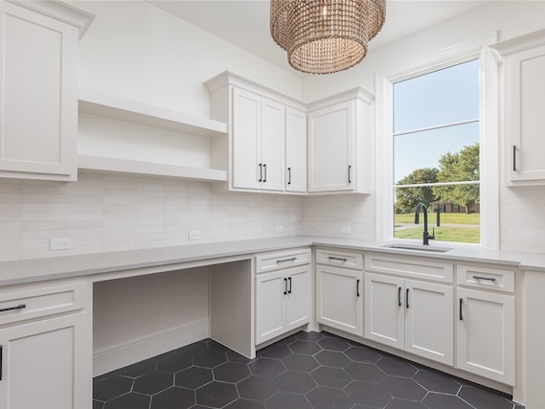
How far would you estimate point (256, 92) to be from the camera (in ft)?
9.81

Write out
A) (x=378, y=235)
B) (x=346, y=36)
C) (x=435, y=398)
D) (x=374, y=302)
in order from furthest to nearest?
(x=378, y=235)
(x=374, y=302)
(x=435, y=398)
(x=346, y=36)

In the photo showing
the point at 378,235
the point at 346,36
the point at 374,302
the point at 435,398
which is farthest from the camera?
the point at 378,235

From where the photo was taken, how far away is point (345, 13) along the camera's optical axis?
1616mm

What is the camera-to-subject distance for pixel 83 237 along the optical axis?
2.14 meters

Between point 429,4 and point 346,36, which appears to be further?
point 429,4

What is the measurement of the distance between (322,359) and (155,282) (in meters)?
1.55

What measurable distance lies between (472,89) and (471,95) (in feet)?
0.17

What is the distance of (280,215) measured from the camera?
3.68 metres

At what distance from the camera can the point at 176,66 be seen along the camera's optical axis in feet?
8.99

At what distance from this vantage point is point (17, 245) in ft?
6.12

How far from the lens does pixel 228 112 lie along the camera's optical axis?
2.78 meters

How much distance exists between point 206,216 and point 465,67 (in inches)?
110

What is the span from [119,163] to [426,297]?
249 centimetres

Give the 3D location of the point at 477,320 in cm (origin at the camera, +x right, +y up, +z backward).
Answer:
(142, -81, -218)

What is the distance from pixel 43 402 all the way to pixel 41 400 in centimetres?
2

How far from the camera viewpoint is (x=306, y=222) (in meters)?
3.92

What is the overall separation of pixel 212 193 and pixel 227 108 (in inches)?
32.1

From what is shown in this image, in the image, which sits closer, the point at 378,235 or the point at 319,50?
the point at 319,50

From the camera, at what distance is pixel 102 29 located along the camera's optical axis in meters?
2.29

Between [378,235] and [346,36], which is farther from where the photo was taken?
[378,235]

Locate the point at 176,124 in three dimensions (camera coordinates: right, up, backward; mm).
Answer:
(-806, 667, -2520)

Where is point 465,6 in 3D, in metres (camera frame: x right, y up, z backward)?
(1.67, 1.73, -2.73)
